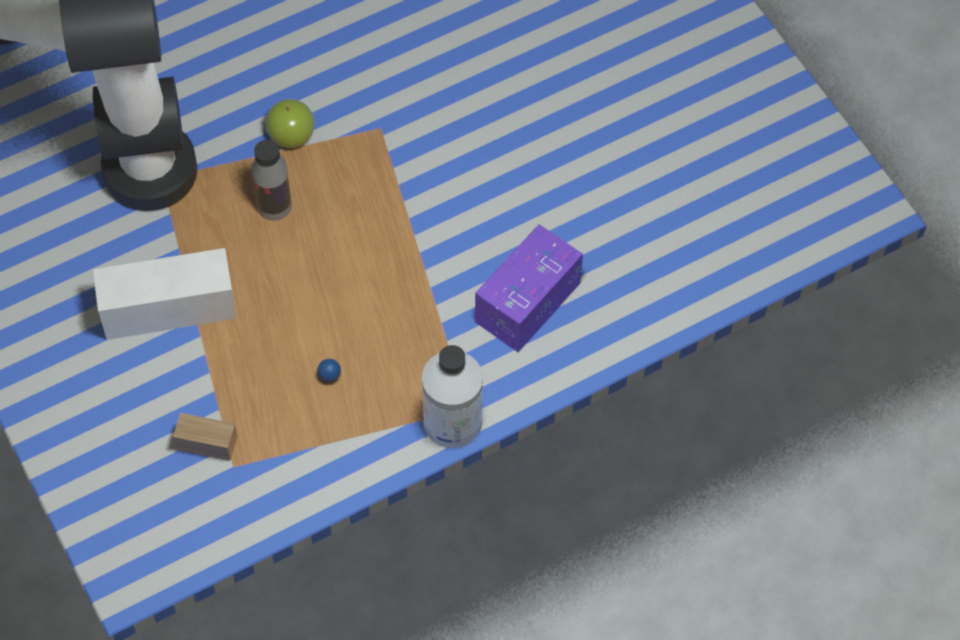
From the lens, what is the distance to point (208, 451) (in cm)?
254.8

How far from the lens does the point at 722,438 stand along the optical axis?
3.311 meters

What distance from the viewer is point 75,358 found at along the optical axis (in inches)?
103.25

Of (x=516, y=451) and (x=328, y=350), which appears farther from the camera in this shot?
(x=516, y=451)

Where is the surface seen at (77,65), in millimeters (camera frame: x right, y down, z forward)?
(-431, -272, 2350)

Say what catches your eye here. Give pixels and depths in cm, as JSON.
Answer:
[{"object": "ball", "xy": [329, 370], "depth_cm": 258.7}]

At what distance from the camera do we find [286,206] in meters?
2.703

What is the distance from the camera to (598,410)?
10.932 ft

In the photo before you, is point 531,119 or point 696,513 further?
point 696,513

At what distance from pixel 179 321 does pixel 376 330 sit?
0.236 m

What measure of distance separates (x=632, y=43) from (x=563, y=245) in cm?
37.0

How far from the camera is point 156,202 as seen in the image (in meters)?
2.704

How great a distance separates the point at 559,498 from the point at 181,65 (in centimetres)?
88.9

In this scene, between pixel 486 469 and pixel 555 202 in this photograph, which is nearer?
pixel 555 202

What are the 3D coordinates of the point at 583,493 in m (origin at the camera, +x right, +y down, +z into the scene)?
(0.154, 0.258, 3.265)

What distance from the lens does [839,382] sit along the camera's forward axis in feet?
11.017

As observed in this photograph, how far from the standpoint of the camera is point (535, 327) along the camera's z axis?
2.627 metres

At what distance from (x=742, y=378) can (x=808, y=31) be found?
26.41 inches
